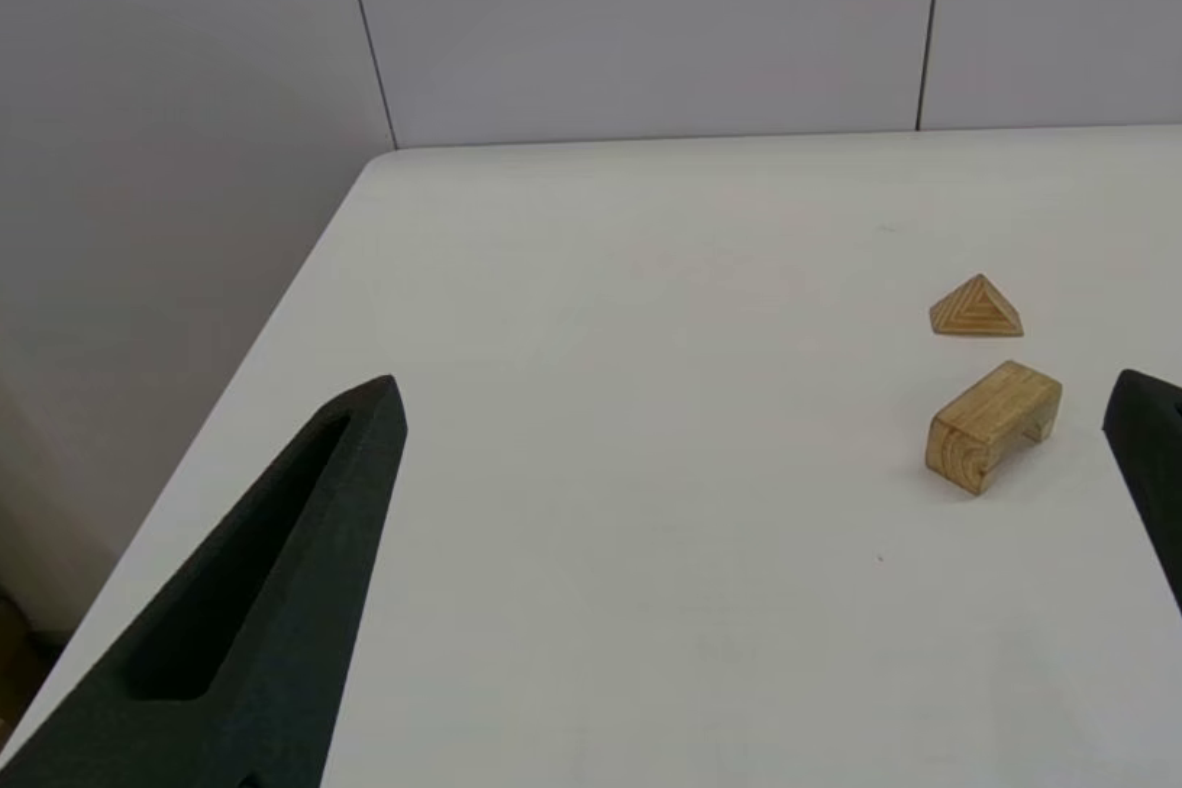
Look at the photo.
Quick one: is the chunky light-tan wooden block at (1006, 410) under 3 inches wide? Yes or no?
Yes

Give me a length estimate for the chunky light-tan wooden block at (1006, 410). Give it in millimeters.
66 millimeters end to end.

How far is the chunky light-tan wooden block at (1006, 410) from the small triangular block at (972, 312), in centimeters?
They're about 11.3 centimeters apart.

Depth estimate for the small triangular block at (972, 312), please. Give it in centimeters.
Roughly 50.2 centimeters from the viewpoint.

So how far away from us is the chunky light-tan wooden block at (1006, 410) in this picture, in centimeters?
That's 40.5 centimeters.

